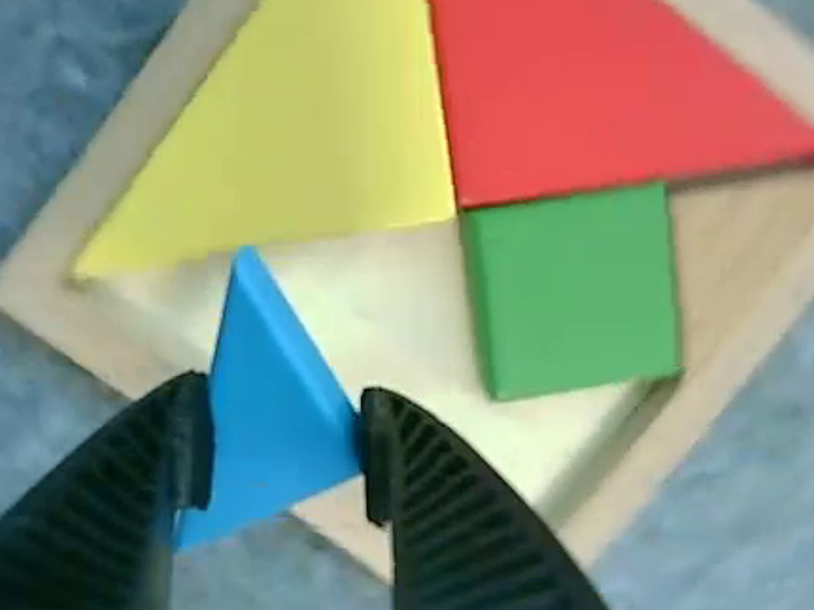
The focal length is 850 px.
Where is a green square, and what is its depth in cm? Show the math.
Pixel: (567, 288)
Edge pixels: (470, 307), (674, 278)
Span in pixels = √((674 − 470)² + (307 − 278)²) = 206 px
Physical span ≈ 3.6 cm
Distance = focal length × physical span ÷ span in pixels = 850 × 3.6 ÷ 206 = 14.9 cm
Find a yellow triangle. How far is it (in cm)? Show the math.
Pixel: (289, 114)
Edge pixels: (230, 43), (453, 199)
Span in pixels = √((453 − 230)² + (199 − 43)²) = 272 px
Physical span ≈ 4.7 cm
Distance = focal length × physical span ÷ span in pixels = 850 × 4.7 ÷ 272 = 14.7 cm
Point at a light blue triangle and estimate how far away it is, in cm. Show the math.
Pixel: (265, 405)
Edge pixels: (209, 396), (357, 427)
Span in pixels = √((357 − 209)² + (427 − 396)²) = 151 px
Physical span ≈ 2.1 cm
Distance = focal length × physical span ÷ span in pixels = 850 × 2.1 ÷ 151 = 11.8 cm
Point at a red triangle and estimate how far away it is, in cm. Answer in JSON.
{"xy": [563, 40], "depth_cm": 14.5}
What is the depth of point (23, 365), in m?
0.159
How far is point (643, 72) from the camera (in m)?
0.147
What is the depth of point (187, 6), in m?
0.144
